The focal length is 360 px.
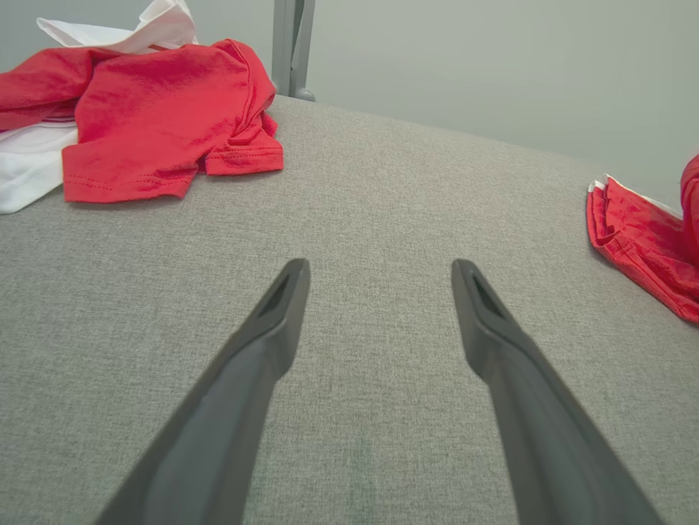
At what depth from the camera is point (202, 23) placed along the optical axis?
57.5 centimetres

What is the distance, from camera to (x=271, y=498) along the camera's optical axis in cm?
15.4

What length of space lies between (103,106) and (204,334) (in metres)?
0.19

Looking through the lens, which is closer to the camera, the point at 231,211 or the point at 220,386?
the point at 220,386

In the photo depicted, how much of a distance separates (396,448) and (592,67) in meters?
0.76

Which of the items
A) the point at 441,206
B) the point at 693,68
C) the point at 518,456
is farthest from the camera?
the point at 693,68

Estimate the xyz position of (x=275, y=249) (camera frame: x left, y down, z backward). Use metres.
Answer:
(0.046, -0.009, -0.225)

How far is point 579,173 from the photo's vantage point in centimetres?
40.0

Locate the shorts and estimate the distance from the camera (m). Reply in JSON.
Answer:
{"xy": [689, 240], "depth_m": 0.260}

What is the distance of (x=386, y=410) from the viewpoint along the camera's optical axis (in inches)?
7.08

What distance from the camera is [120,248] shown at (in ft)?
0.69

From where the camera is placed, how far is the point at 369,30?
0.58m

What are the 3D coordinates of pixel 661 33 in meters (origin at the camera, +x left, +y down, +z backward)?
(-0.551, -0.404, -0.559)

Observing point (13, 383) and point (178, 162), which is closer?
point (13, 383)

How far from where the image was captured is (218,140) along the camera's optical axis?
0.841 feet

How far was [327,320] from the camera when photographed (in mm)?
201

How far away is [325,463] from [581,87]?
78.6 cm

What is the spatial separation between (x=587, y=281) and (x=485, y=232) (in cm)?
8.5
